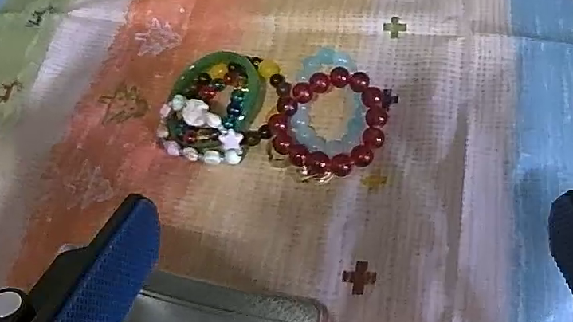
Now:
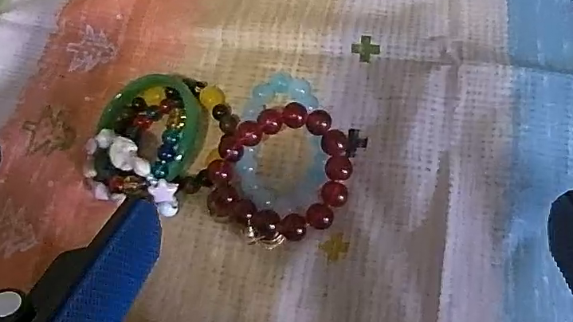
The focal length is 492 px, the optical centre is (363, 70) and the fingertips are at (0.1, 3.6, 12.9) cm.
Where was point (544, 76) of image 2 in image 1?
[542, 43]
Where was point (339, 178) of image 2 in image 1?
[377, 124]
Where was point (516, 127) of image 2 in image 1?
[520, 83]
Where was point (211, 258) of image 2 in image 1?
[270, 196]
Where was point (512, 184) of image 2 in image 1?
[518, 127]
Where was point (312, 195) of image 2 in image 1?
[355, 139]
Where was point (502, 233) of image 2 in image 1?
[511, 165]
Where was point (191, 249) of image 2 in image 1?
[252, 190]
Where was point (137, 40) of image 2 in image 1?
[199, 28]
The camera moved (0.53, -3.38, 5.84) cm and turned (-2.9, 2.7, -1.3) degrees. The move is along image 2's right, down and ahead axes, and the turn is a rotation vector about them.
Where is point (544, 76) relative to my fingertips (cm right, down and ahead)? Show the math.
In image 1: (542, 43)
Lens distortion: small
With the camera's turn undone = (542, 43) rotated by (2.9, -2.7, 1.3) degrees = (518, 22)
Parallax in y = 22 − 76 = -54 px
Pixels from centre = 22 − 70 = -48 px
Depth = (focal length × move down − pixels from centre × move ahead) / parallax = (492 × (-3.38) − (-48) × 5.84) / (-54) = (-1662.96 − (-280.32)) / (-54) = -1382.64 / (-54) = 25.6 cm
Right of the camera ≈ 9.9 cm
Down from the camera ≈ 0.3 cm
From the fingertips = (right, down, depth) − fingertips = (9.9, 0.3, 25.6) − (0.1, 3.6, 12.9) = (9.8, -3.3, 12.7) cm
If I closed now, would that point be between the fingertips? no
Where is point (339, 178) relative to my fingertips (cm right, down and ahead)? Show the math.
In image 1: (377, 124)
Lens distortion: small
With the camera's turn undone = (377, 124) rotated by (2.9, -2.7, 1.3) degrees = (353, 99)
Parallax in y = 99 − 178 = -79 px
Pixels from centre = 99 − 70 = 29 px
Depth = (focal length × move down − pixels from centre × move ahead) / parallax = (492 × (-3.38) − 29 × 5.84) / (-79) = (-1662.96 − 169.36) / (-79) = -1832.32 / (-79) = 23.2 cm
Right of the camera = (x − centre x) × depth / focal length = (339 − 363) × 23.2 / 492 = -1.1 cm
Down from the camera = (y − centre y) × depth / focal length = (178 − 70) × 23.2 / 492 = 5.1 cm
From the fingertips = (right, down, depth) − fingertips = (-1.1, 5.1, 23.2) − (0.1, 3.6, 12.9) = (-1.2, 1.5, 10.3) cm
If I closed now, would that point be between the fingertips? no
